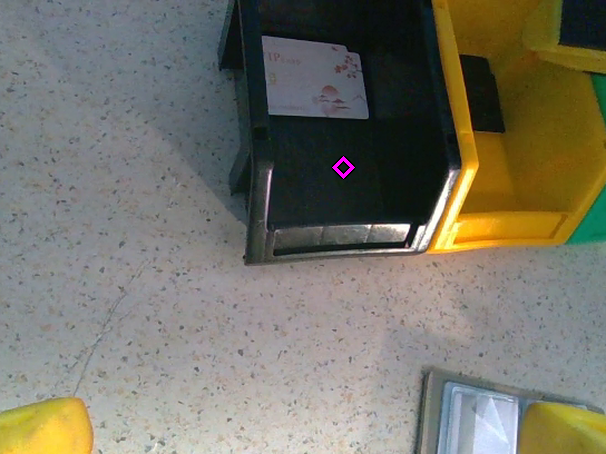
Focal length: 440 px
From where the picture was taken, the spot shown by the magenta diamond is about 30 cm away.
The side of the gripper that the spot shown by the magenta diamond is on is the right.
